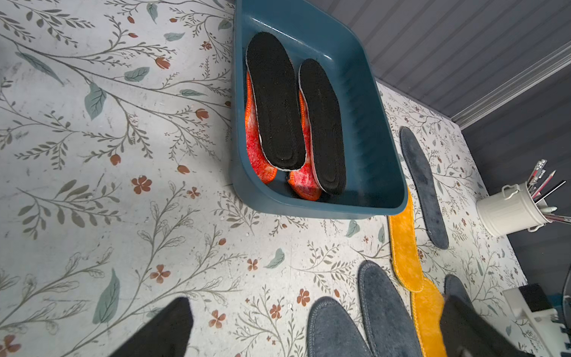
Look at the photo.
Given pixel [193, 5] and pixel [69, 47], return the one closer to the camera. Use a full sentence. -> Depth-wise, of pixel [193, 5] and pixel [69, 47], the nearer is pixel [69, 47].
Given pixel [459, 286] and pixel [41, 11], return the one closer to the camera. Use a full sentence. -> Depth-wise, of pixel [459, 286] and pixel [41, 11], the nearer is pixel [41, 11].
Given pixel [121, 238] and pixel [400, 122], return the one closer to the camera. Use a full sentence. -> Depth-wise, of pixel [121, 238] and pixel [400, 122], the nearer is pixel [121, 238].
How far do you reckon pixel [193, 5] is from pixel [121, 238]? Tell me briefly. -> Straight-line distance, pixel [193, 5] to pixel [121, 238]: 32.0cm.
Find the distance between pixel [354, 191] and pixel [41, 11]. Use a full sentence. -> Measured point to point, pixel [354, 191] and pixel [41, 11] are 40.4cm apart.
